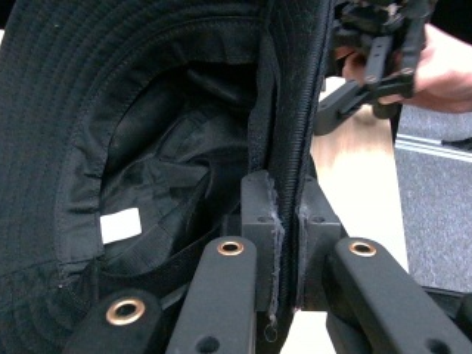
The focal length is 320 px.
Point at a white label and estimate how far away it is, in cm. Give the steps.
Location: (120, 224)
Endpoints: (116, 213), (124, 239)
Apparent span = sqrt((124 - 116)^2 + (239 - 213)^2) = 27 px
Actual span: about 2.2 cm
Distance from the camera = focal length * actual span / apparent span = 320 * 2.2 / 27 = 26.1 cm
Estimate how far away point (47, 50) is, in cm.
19.8
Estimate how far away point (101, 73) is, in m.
0.214
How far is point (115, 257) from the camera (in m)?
0.225
